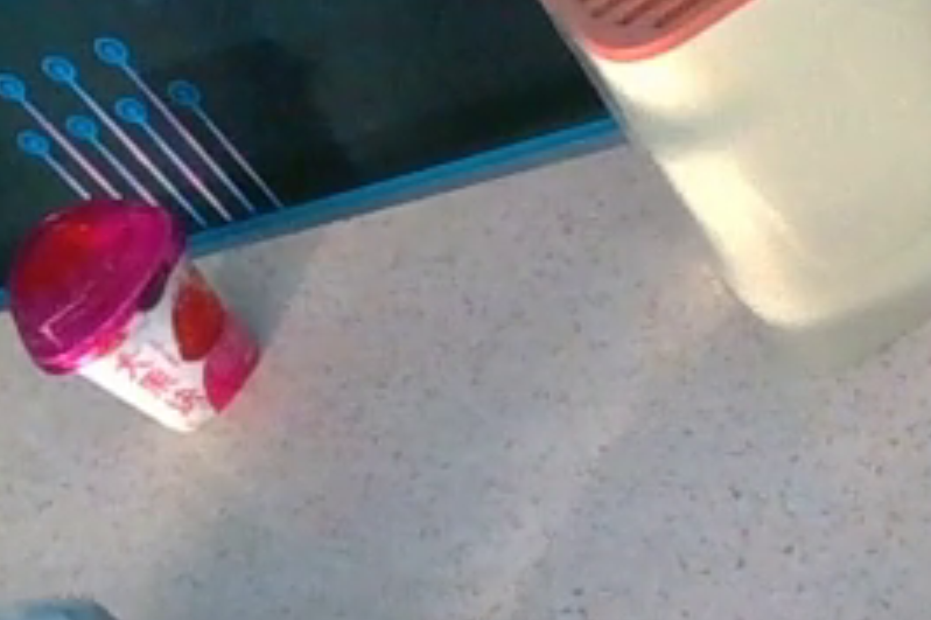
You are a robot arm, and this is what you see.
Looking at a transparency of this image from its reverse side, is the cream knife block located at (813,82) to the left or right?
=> left
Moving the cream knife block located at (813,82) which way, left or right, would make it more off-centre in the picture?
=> right
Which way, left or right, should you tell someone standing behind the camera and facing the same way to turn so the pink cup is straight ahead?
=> left
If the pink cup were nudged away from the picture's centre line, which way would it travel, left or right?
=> left
